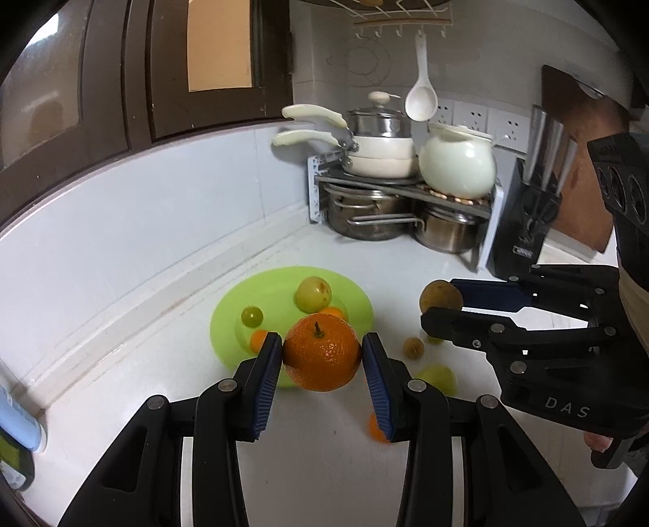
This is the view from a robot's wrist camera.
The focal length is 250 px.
<question>Hey, quick one: which is bigger in the real world, the cream ceramic pot at (456, 158) or the big orange at (321, 354)?
Options: the cream ceramic pot | the big orange</question>
<answer>the cream ceramic pot</answer>
<question>When the cream ceramic pot at (456, 158) is moved to the big orange at (321, 354), is the motion up or down in the image?
Options: up | down</question>
<answer>down</answer>
<question>Along the camera's depth axis, is the cream ceramic pot at (456, 158) farther or closer than the big orange at (321, 354)?
Options: farther | closer</question>
<answer>farther</answer>
<question>For moving the green plate at (271, 290) to the wall socket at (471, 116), state the direction in the image: up or down.
Options: down | up</question>
<answer>up</answer>
<question>I need the big orange at (321, 354) at the wall socket. Do I move it left or right in the picture?
Options: right | left</question>
<answer>right</answer>
<question>The cream ceramic pot at (456, 158) is the destination. Which way should the green plate at (271, 290) be pushed: left or right?
Options: left | right</question>
<answer>right</answer>
<question>Given that the green plate at (271, 290) won't move, must the black knife block at (530, 211) go left or right to reach it?
Options: left | right</question>
<answer>left</answer>
